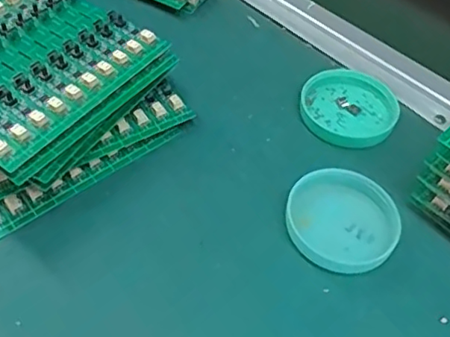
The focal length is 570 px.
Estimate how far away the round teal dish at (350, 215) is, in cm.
34.1
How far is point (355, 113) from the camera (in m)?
0.40
